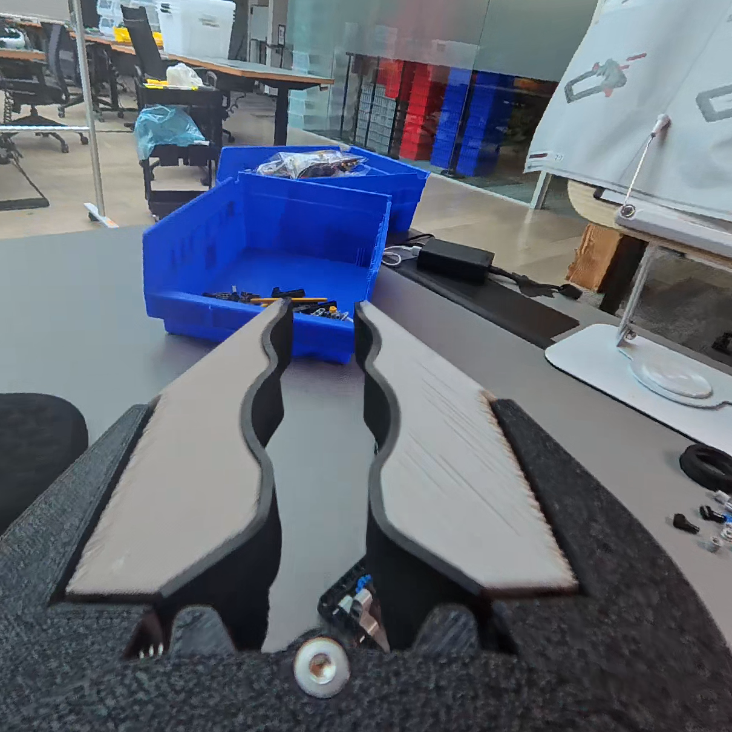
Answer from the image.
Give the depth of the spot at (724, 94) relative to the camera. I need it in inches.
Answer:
Roughly 17.2 in from the viewpoint.
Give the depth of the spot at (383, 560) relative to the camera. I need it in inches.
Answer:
Roughly 3.0 in from the viewpoint.
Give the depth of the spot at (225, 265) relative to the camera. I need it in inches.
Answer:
Roughly 24.1 in from the viewpoint.
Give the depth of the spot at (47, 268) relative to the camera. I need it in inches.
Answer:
Roughly 21.5 in from the viewpoint.
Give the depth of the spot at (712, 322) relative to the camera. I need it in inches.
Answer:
Roughly 102.9 in from the viewpoint.
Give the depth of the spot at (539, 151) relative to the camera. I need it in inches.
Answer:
Roughly 21.5 in from the viewpoint.
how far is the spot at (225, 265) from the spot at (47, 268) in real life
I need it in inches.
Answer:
approx 8.2 in
